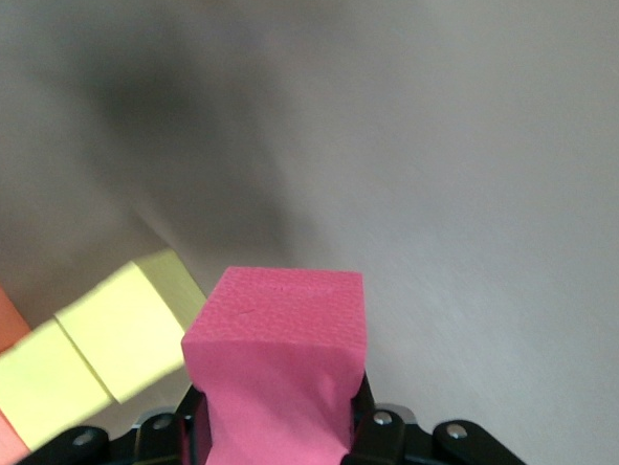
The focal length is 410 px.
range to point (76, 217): 290 millimeters
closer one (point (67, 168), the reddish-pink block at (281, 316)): the reddish-pink block at (281, 316)
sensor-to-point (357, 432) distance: 109 millimeters
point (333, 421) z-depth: 131 millimeters
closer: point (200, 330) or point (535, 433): point (200, 330)
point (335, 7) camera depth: 267 millimeters
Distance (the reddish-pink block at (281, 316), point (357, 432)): 44 millimeters
